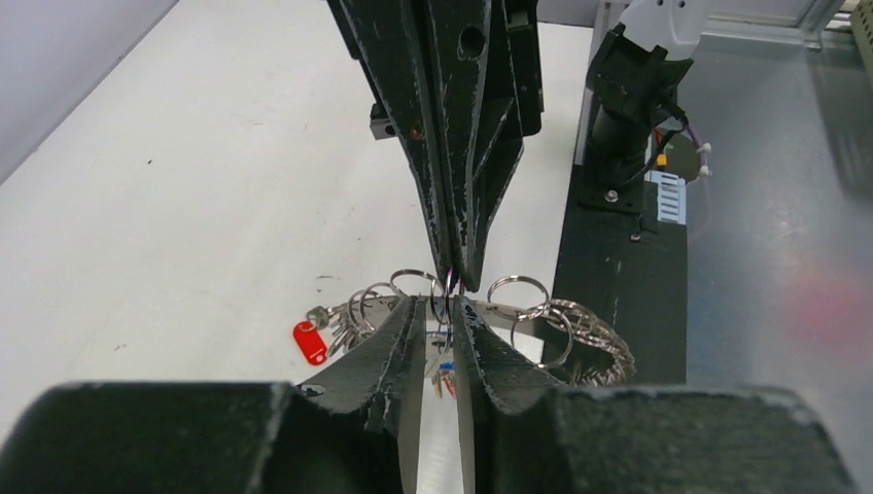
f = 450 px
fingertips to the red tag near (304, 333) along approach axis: 14 cm.
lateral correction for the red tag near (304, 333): Left 13 cm.
